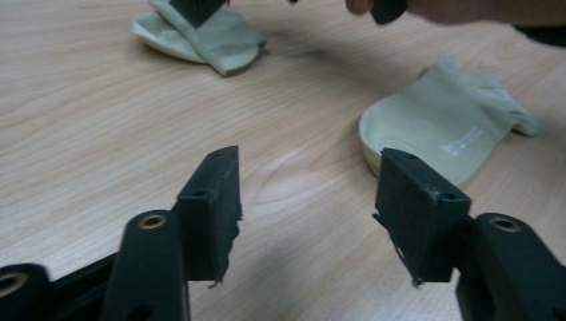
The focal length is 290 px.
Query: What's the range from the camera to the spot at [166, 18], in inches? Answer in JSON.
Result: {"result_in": 8.5}
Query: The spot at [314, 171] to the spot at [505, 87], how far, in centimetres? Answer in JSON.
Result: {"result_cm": 22.9}
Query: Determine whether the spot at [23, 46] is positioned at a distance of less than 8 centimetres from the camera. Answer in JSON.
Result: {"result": false}
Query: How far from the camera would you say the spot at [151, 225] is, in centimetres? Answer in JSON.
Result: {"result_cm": 6.8}
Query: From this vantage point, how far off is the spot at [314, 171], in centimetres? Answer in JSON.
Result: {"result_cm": 16.5}
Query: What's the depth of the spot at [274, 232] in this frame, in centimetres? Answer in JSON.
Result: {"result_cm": 13.7}
